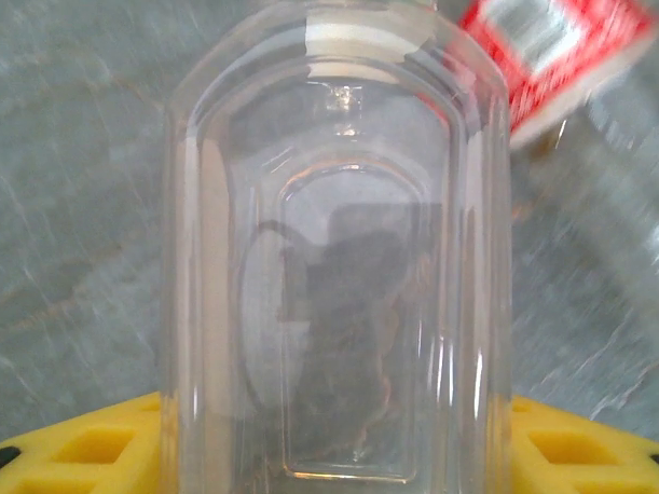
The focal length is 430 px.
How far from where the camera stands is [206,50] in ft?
0.642

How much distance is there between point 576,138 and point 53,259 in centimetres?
23.4

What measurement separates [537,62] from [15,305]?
213mm

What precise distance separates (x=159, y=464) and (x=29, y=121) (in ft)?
0.589

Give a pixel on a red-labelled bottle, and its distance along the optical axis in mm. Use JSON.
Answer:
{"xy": [558, 43], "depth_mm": 140}

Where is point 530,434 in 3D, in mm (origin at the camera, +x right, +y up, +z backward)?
(33, -31, -69)

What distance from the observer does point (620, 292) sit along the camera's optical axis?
0.179 meters

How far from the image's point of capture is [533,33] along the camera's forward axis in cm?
14.3

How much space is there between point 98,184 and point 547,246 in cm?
19.3

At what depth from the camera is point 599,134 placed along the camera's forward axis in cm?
19.7

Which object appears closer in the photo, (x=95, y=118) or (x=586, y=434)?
(x=586, y=434)

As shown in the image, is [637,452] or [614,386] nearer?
[637,452]

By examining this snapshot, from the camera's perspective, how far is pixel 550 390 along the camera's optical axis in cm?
16.7

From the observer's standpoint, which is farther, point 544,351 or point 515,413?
point 544,351

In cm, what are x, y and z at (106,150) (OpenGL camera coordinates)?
(-9.6, 4.2, -18.1)

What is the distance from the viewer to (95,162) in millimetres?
179

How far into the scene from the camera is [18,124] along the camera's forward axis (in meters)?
0.181

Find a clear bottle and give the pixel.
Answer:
[335, 259]

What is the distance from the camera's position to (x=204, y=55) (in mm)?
195
